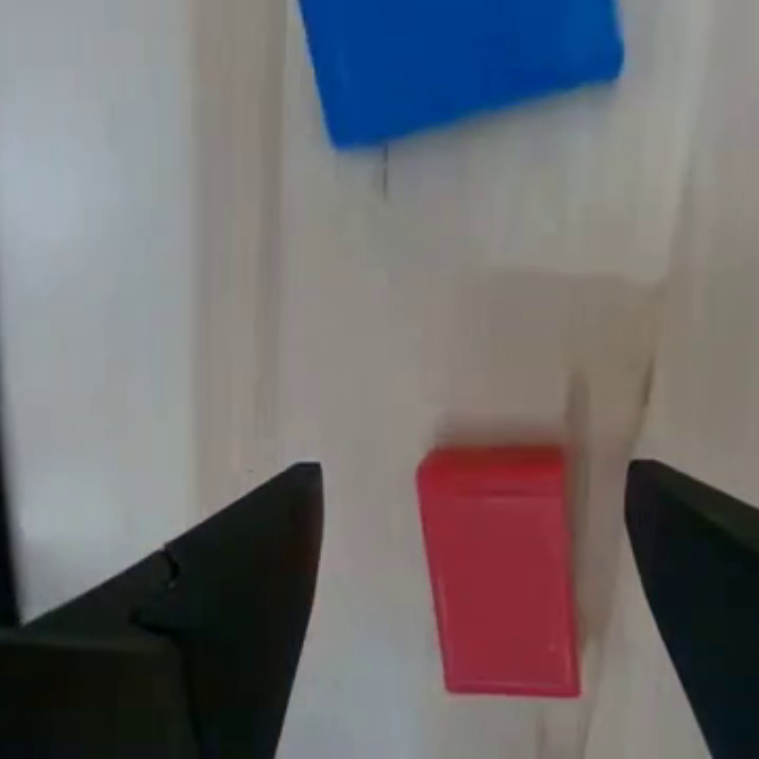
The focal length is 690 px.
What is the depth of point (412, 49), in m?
0.141
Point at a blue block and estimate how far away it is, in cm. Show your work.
Location: (424, 62)
Opposite edges: (317, 73), (618, 73)
Size in pixels = 618 - 317 = 301 px
Physical size ≈ 6.3 cm
Distance from the camera = focal length × physical size / size in pixels = 690 × 6.3 / 301 = 14.4 cm
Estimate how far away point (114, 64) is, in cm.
17.2
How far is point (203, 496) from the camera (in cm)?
19.9
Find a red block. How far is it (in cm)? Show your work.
Location: (490, 488)
Opposite edges: (490, 450), (506, 692)
Size in pixels = √((506 - 490)² + (692 - 450)²) = 243 px
Physical size ≈ 6.0 cm
Distance from the camera = focal length × physical size / size in pixels = 690 × 6.0 / 243 = 17.0 cm
